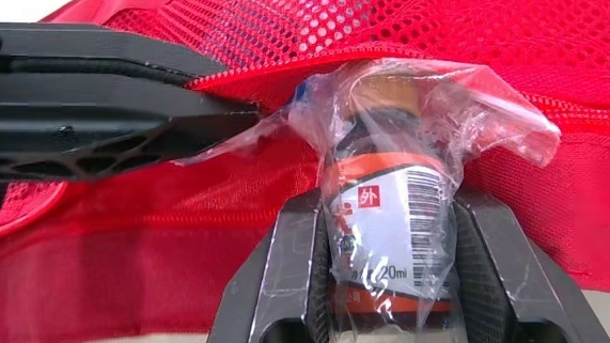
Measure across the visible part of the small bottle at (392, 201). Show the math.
True span ≈ 2.1 cm
Edges: (329, 208), (444, 196)
Span in pixels = √((444 - 329)² + (208 - 196)²) = 116 px
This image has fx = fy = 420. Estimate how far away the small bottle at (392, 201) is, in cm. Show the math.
Distance = focal length × true span / span in pixels = 420 × 2.1 / 116 = 7.6 cm
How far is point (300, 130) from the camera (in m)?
0.100
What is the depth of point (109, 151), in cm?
9.6
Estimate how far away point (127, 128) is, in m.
0.092
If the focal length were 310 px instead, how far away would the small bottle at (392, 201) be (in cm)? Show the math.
Distance = focal length × true span / span in pixels = 310 × 2.1 / 116 = 5.6 cm
